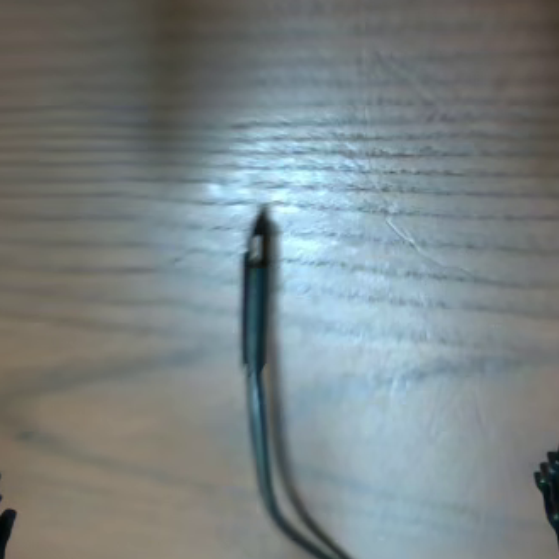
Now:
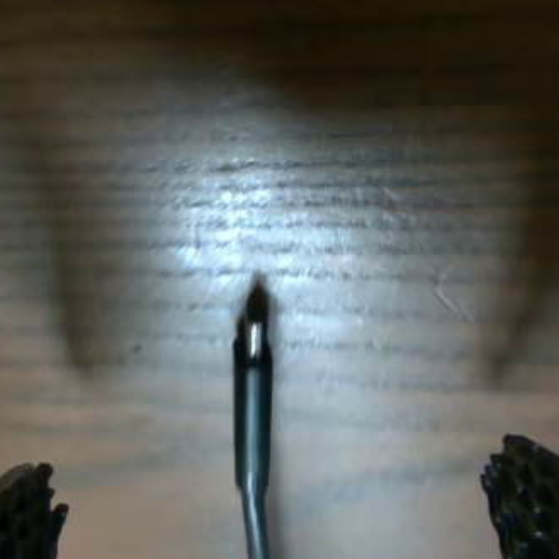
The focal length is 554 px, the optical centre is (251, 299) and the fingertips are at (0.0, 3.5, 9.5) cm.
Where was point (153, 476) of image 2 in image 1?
[168, 369]
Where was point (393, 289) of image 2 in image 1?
[357, 218]
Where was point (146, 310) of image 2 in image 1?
[181, 230]
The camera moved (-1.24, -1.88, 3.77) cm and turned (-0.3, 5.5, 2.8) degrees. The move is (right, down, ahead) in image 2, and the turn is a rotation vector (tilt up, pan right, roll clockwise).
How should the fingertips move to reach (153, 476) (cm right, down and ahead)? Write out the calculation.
Match in image 1: (168, 369)
Lens distortion: small
With the camera's turn undone = (168, 369) rotated by (0.3, -5.5, -2.8) degrees = (116, 373)
Parallax in y = 373 - 476 = -103 px
Pixels from centre = 373 - 299 = 74 px
Depth = (focal length * move down - pixels from centre * move ahead) / parallax = (554 * (-1.88) - 74 * 3.77) / (-103) = (-1041.52 - 278.98) / (-103) = -1320.5 / (-103) = 12.8 cm
Right of the camera = (x - centre x) * depth / focal length = (153 - 251) * 12.8 / 554 = -2.3 cm
Down from the camera = (y - centre y) * depth / focal length = (476 - 299) * 12.8 / 554 = 4.1 cm
Offset = (right, down, depth) - fingertips = (-2.3, 4.1, 12.8) - (0.0, 3.5, 9.5) = (-2.3, 0.6, 3.3) cm
Between the fingers? no
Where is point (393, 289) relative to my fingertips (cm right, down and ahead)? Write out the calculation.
Match in image 1: (357, 218)
Lens distortion: small
With the camera's turn undone = (357, 218) rotated by (0.3, -5.5, -2.8) degrees = (299, 212)
Parallax in x = 299 - 393 = -94 px
Pixels from centre = 299 - 251 = 48 px
Depth = (focal length * move right - pixels from centre * move ahead) / parallax = (554 * (-1.24) - 48 * 3.77) / (-94) = (-686.96 - 180.96) / (-94) = -867.92 / (-94) = 9.2 cm
Right of the camera = (x - centre x) * depth / focal length = (393 - 251) * 9.2 / 554 = 2.4 cm
Down from the camera = (y - centre y) * depth / focal length = (289 - 299) * 9.2 / 554 = -0.2 cm
Offset = (right, down, depth) - fingertips = (2.4, -0.2, 9.2) - (0.0, 3.5, 9.5) = (2.4, -3.7, -0.3) cm
Between the fingers? no
